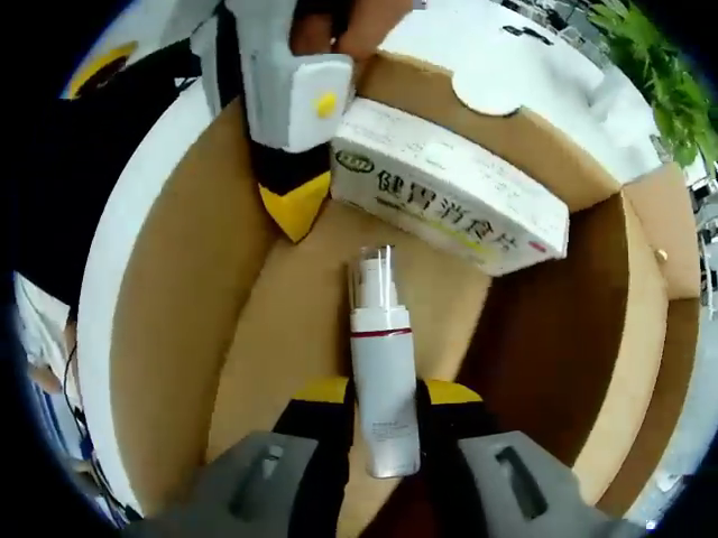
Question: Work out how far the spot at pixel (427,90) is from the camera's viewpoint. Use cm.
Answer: 7.0 cm

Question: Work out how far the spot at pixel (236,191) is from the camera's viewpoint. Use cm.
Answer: 8.1 cm

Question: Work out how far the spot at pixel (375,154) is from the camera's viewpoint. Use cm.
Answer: 8.3 cm

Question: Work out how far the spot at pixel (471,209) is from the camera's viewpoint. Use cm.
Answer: 8.7 cm

